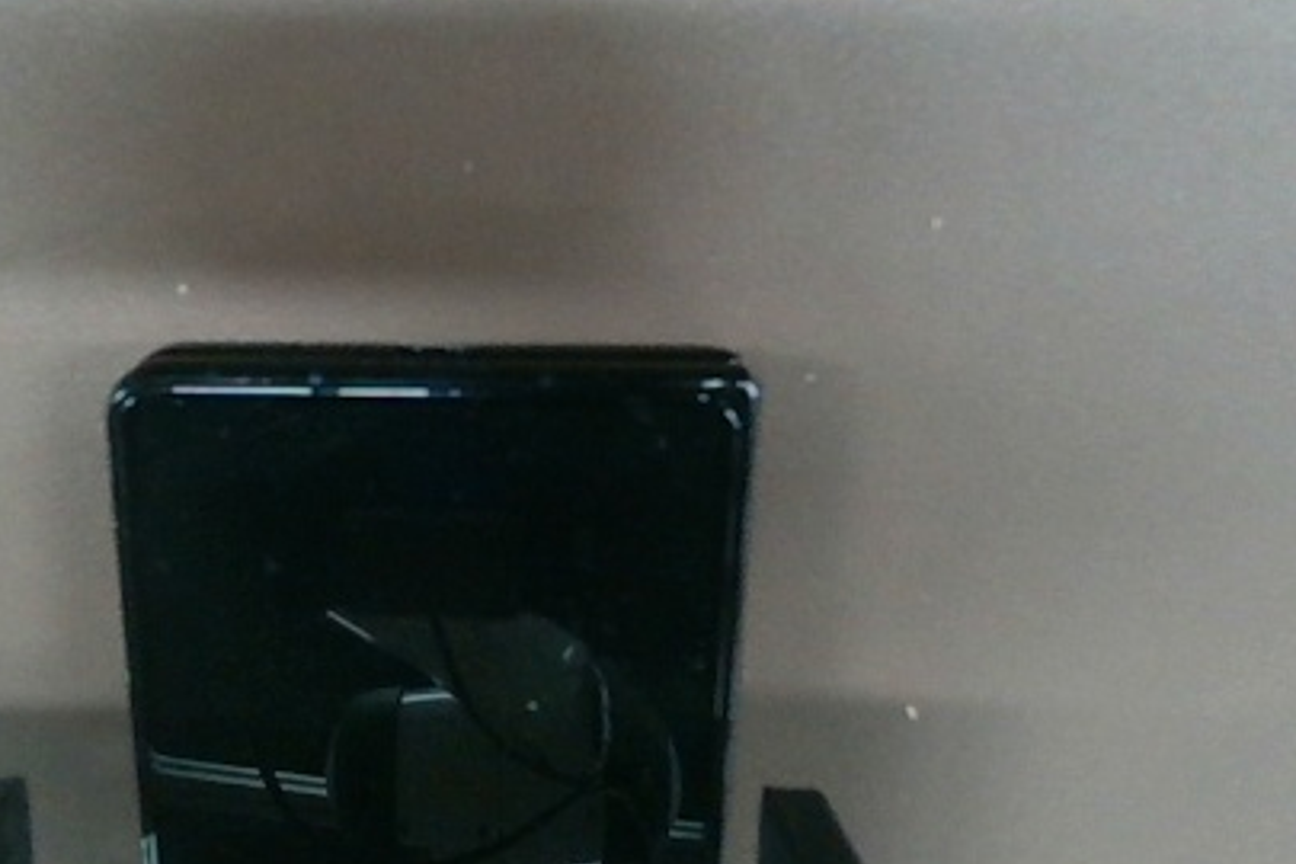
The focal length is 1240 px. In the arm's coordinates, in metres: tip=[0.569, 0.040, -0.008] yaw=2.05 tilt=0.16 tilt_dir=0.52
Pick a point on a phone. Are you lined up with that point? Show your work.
Phone: pixel (433, 584)
Spot straight below the gripper: (406, 817)
Error right in the picture ≈ 0.005 m
Error up in the picture ≈ 0.042 m
Picture right, in the arm's axes = (cos(yaw), sin(yaw)) = (cos(2.05), sin(2.05)) = (-0.461, 0.887)
Picture up, in the arm's axes = (-sin(yaw), cos(yaw)) = (-0.887, -0.461)
Move = error right × picture right + error up × picture up = 0.005 × (-0.461, 0.887) + 0.042 × (-0.887, -0.461) = (-0.040, -0.015) m
Goal = tip + move = (0.569, 0.040) + (-0.040, -0.015) = (0.529, 0.025) m
Distance to move = √((-0.040)² + (-0.015)²) = 0.043 m
Lined up (within 0.02 m)? 0.043 ≥ 0.02, so no
